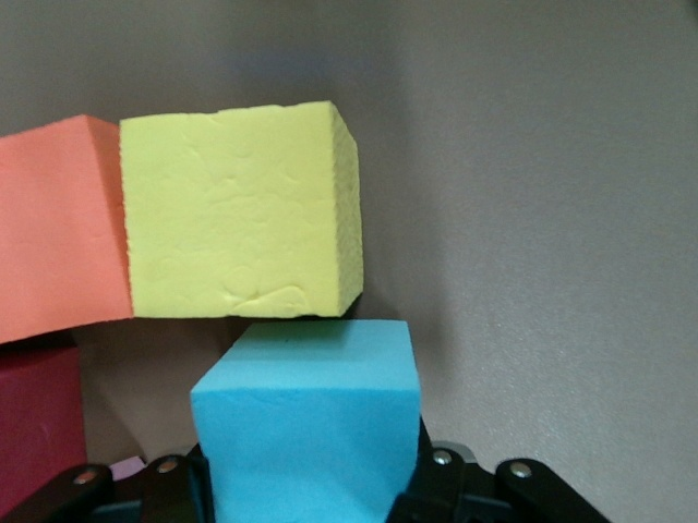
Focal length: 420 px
Question: Hey, which is nearer the camera, the light blue foam cube at [311, 430] or the spot at [593, 365]?
Answer: The light blue foam cube at [311, 430]

Question: Tell me: the spot at [441, 340] or the spot at [263, 220], which is nearer the camera?
Answer: The spot at [263, 220]

Question: What's the distance from my viewpoint to the spot at [455, 359], in mm?
Answer: 171 millimetres

Question: Can you tell me which is farther away, the spot at [389, 250] or the spot at [371, 491]?
Answer: The spot at [389, 250]

Question: Find the distance between the spot at [648, 274] and the camera. Answer in mm.
Answer: 161 millimetres

